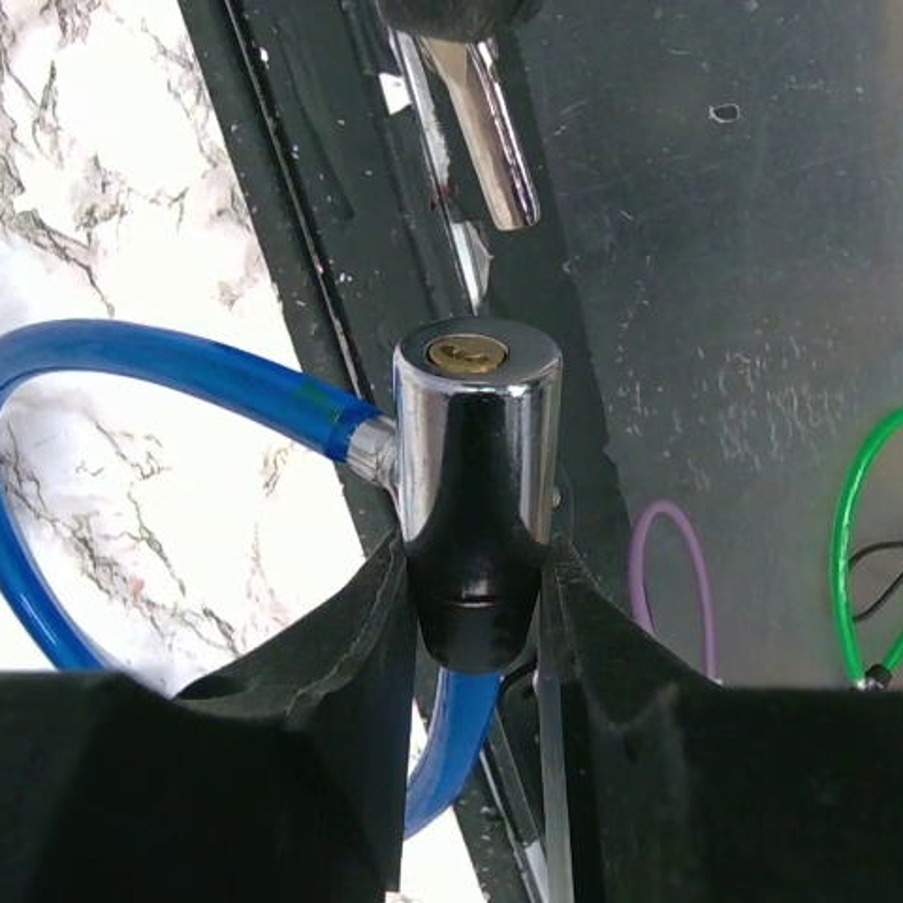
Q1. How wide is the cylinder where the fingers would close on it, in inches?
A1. Looks like 0.9 inches.

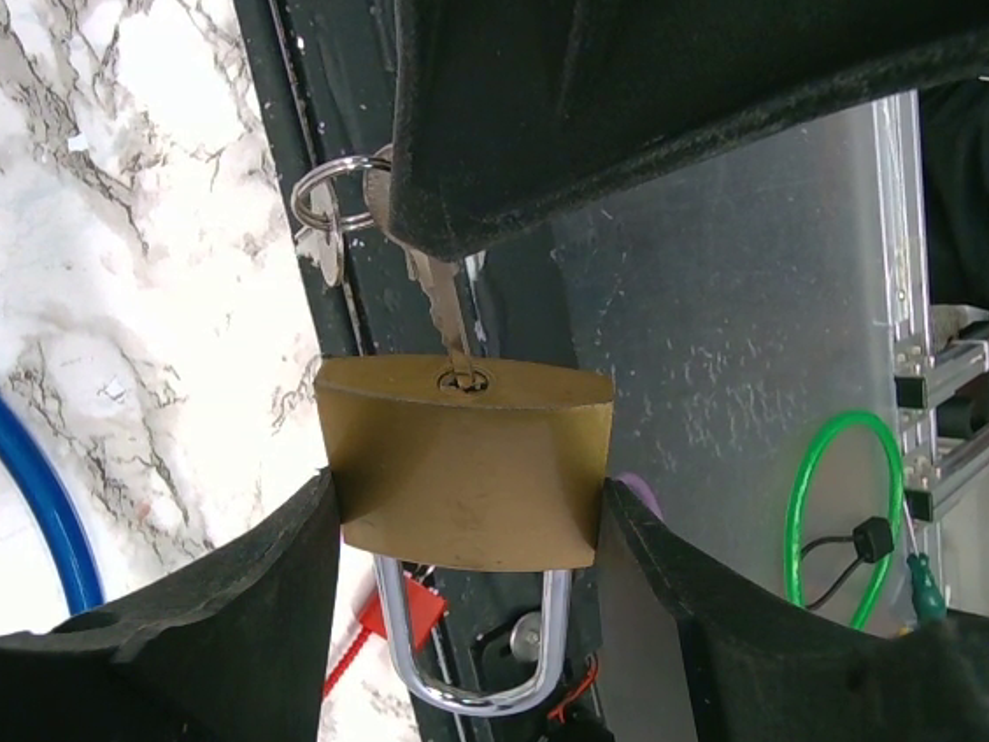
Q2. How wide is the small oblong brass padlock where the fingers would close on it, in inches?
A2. Looks like 2.2 inches.

